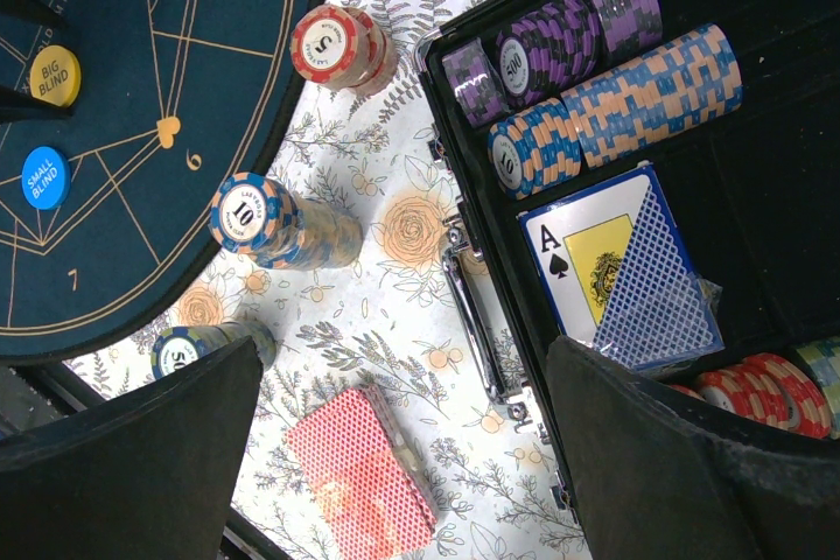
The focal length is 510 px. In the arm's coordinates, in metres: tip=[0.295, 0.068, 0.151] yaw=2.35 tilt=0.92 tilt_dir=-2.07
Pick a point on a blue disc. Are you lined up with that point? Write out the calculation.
Blue disc: at (44, 168)
Where the gripper would land if it went straight down: (496, 316)
Gap right in the picture: about -0.357 m
Gap up in the picture: about 0.111 m
Picture right, in the arm's axes = (cos(yaw), sin(yaw)) = (cos(2.35), sin(2.35)) = (-0.703, 0.711)
Picture up, in the arm's axes = (-sin(yaw), cos(yaw)) = (-0.711, -0.703)
Move = gap right * picture right + gap up * picture up = -0.357 * (-0.703, 0.711) + 0.111 * (-0.711, -0.703) = (0.172, -0.332) m
Goal = tip + move = (0.295, 0.068) + (0.172, -0.332) = (0.467, -0.264) m
Distance to move = sqrt(0.172^2 + (-0.332)^2) = 0.374 m
Lined up (within 0.02 m)? 0.374 >= 0.02, so no
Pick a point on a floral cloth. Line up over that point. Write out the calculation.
Floral cloth: at (361, 320)
Where the gripper would land if it went straight down: (496, 316)
Gap right in the picture: about -0.085 m
Gap up in the picture: about -0.005 m
Picture right, in the arm's axes = (cos(yaw), sin(yaw)) = (cos(2.35), sin(2.35)) = (-0.703, 0.711)
Picture up, in the arm's axes = (-sin(yaw), cos(yaw)) = (-0.711, -0.703)
Move = gap right * picture right + gap up * picture up = -0.085 * (-0.703, 0.711) + (-0.005) * (-0.711, -0.703) = (0.063, -0.057) m
Goal = tip + move = (0.295, 0.068) + (0.063, -0.057) = (0.358, 0.011) m
Distance to move = sqrt(0.063^2 + (-0.057)^2) = 0.085 m
Lined up before moving (within 0.02 m)? 0.085 >= 0.02, so no
